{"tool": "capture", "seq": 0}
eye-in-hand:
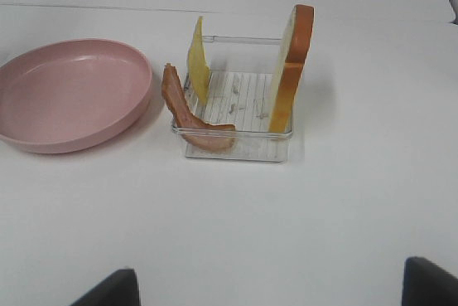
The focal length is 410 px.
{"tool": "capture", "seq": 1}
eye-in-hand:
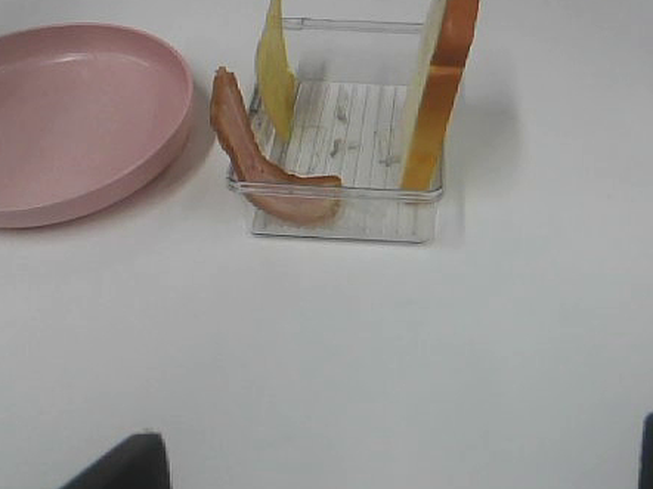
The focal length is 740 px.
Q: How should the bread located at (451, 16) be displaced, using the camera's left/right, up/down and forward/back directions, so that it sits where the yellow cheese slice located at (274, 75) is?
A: 0.117m to the left, 0.005m down and 0.102m forward
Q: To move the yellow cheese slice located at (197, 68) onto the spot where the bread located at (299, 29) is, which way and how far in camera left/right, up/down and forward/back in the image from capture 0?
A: 0.120m to the right, 0.012m up and 0.098m back
